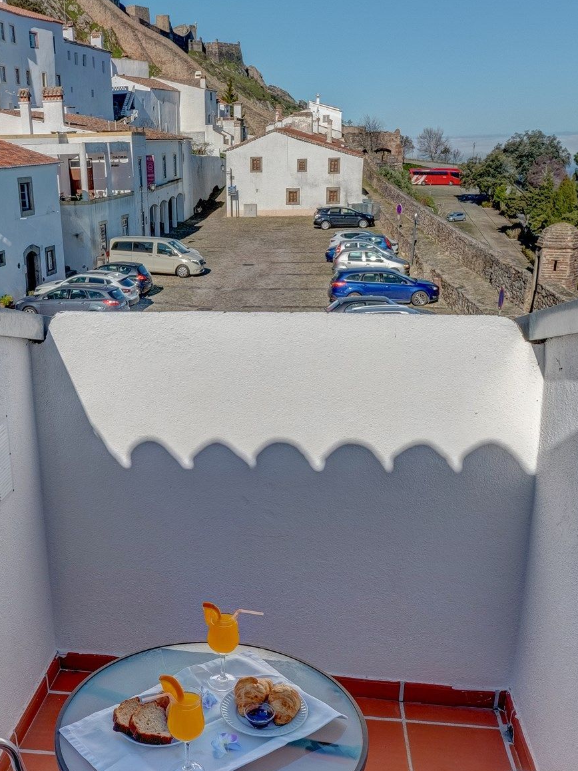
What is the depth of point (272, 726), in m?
2.05
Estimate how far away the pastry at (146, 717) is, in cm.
201.2
